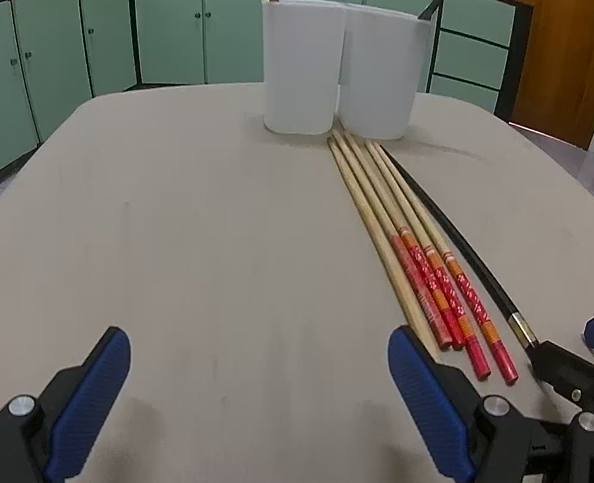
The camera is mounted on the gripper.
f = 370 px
(1) What distance separates the point at (279, 249) from the camera (cm)? Use a full sentence.
Solution: The point at (279, 249) sits 21.0 cm from the camera.
(2) What distance separates the point at (487, 166) from the camera (cm)? Use a full sentence.
Solution: The point at (487, 166) sits 32.1 cm from the camera.
(3) What distance separates the point at (355, 230) from the camera (cm)? Use a full sentence.
Solution: The point at (355, 230) sits 22.9 cm from the camera.
(4) What distance separates the point at (410, 313) from the camera (cm)? Use a full sentence.
Solution: The point at (410, 313) sits 17.5 cm from the camera.
(5) What distance separates the point at (430, 126) from the camera (cm)? Use a full sentence.
Solution: The point at (430, 126) sits 38.6 cm from the camera.
(6) What distance separates the point at (71, 389) from the camera (cm)? Use a full sentence.
Solution: The point at (71, 389) sits 7.3 cm from the camera.
(7) So how far is the point at (410, 313) from the point at (487, 166) (cm)? Use a full sentence.
Solution: As the crow flies, the point at (410, 313) to the point at (487, 166) is 22.4 cm.
(8) From where this photo was taken, how far away is the point at (168, 451) (cm)? Use a full sentence.
Solution: Along the camera's viewing axis, the point at (168, 451) is 11.6 cm out.
